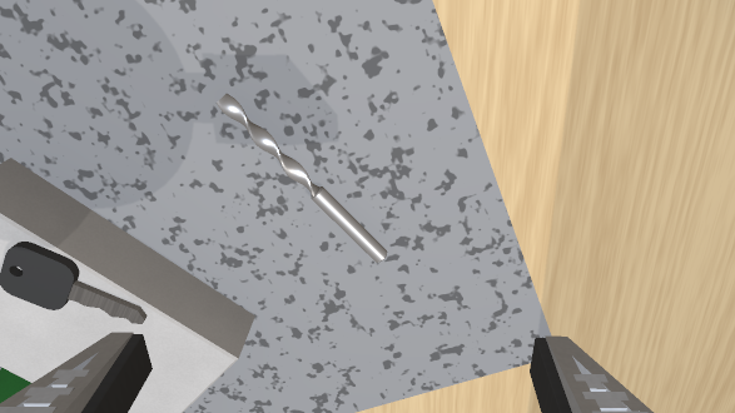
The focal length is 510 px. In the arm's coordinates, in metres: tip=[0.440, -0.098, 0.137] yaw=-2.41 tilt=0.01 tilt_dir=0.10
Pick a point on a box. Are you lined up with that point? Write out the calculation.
Box: pixel (123, 269)
Spot straight below the gripper: (369, 165)
Gap right in the picture ≈ -0.080 m
Gap up in the picture ≈ -0.032 m
Picture right, in the arm's axes = (cos(yaw), sin(yaw)) = (cos(-2.41), sin(-2.41)) = (-0.744, -0.668)
Picture up, in the arm's axes = (-sin(yaw), cos(yaw)) = (0.668, -0.744)
Move = gap right × picture right + gap up × picture up = -0.080 × (-0.744, -0.668) + (-0.032) × (0.668, -0.744) = (0.038, 0.077) m
Goal = tip + move = (0.440, -0.098) + (0.038, 0.077) = (0.478, -0.021) m
Distance to move = √(0.038² + 0.077²) = 0.086 m
Lined up (within 0.02 m)? 0.086 ≥ 0.02, so no
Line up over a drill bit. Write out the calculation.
Drill bit: pixel (303, 179)
Spot straight below the gripper: (369, 165)
Gap right in the picture ≈ -0.021 m
Gap up in the picture ≈ -0.004 m
Picture right, in the arm's axes = (cos(yaw), sin(yaw)) = (cos(-2.41), sin(-2.41)) = (-0.744, -0.668)
Picture up, in the arm's axes = (-sin(yaw), cos(yaw)) = (0.668, -0.744)
Move = gap right × picture right + gap up × picture up = -0.021 × (-0.744, -0.668) + (-0.004) × (0.668, -0.744) = (0.013, 0.017) m
Goal = tip + move = (0.440, -0.098) + (0.013, 0.017) = (0.453, -0.081) m
Distance to move = √(0.013² + 0.017²) = 0.021 m
Lined up to begin with (within 0.02 m)? 0.021 ≥ 0.02, so no
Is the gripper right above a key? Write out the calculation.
Key: pixel (56, 283)
Spot straight below the gripper: (369, 165)
Gap right in the picture ≈ -0.095 m
Gap up in the picture ≈ -0.030 m
Picture right, in the arm's axes = (cos(yaw), sin(yaw)) = (cos(-2.41), sin(-2.41)) = (-0.744, -0.668)
Picture up, in the arm's axes = (-sin(yaw), cos(yaw)) = (0.668, -0.744)
Move = gap right × picture right + gap up × picture up = -0.095 × (-0.744, -0.668) + (-0.030) × (0.668, -0.744) = (0.051, 0.086) m
Goal = tip + move = (0.440, -0.098) + (0.051, 0.086) = (0.491, -0.012) m
Distance to move = √(0.051² + 0.086²) = 0.100 m
Lined up (within 0.02 m)? 0.100 ≥ 0.02, so no
